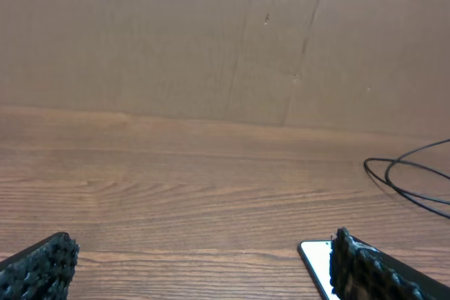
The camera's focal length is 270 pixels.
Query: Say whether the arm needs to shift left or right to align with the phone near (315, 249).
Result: Right
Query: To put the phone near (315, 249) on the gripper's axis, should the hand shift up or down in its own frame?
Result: Down
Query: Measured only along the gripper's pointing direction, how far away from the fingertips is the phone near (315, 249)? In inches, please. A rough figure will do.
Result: 7 inches
